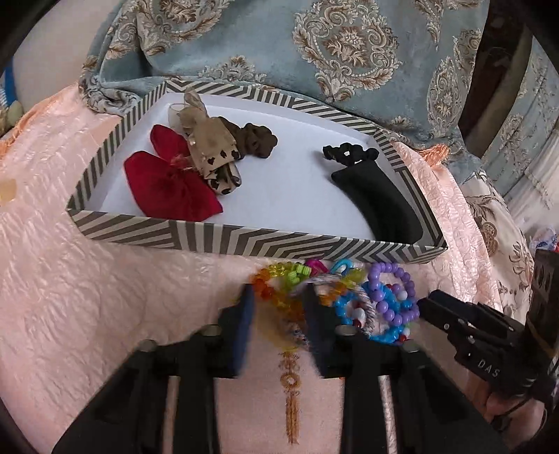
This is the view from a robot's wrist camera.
striped box position in the image: (245, 241)
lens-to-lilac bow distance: Not in the image.
distance camera to the spot at pixel (275, 178): 20.0 centimetres.
red bow pixel: (164, 182)
tan tassel position in the image: (292, 402)
